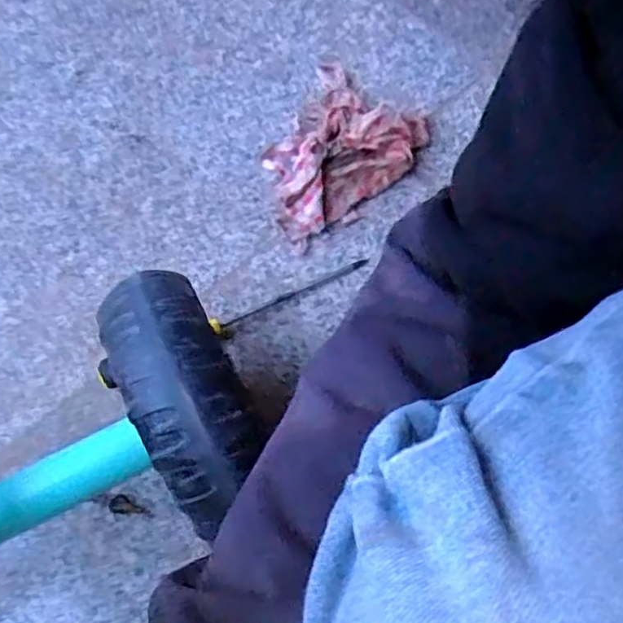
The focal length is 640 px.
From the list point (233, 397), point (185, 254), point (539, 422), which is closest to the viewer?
point (539, 422)

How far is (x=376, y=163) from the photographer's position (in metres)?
0.603

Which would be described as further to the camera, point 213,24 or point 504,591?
point 213,24

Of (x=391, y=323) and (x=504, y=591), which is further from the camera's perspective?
(x=391, y=323)

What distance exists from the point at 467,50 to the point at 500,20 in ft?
0.149

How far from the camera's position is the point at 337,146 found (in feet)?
2.040

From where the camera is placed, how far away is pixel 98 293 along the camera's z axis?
59.4 centimetres

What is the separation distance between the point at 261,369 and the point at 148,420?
21.5 cm

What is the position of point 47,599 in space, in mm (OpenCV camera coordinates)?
(-203, 222, 484)

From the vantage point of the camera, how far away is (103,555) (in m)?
0.497

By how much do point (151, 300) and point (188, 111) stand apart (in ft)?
1.187

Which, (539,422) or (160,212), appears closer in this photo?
(539,422)

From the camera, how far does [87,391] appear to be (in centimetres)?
55.3

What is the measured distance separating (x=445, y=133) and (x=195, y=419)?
426mm

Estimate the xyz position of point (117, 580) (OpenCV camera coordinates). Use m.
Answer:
(-0.150, 0.208, 0.488)

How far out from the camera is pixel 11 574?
494 millimetres

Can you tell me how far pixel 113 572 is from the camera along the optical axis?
1.606ft

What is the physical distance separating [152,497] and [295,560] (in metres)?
0.284

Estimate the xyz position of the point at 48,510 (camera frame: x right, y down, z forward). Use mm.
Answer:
(-170, 128, 411)

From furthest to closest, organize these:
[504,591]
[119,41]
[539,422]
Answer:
[119,41] > [539,422] > [504,591]

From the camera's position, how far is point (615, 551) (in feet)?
0.362

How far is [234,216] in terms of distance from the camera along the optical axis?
62.1cm
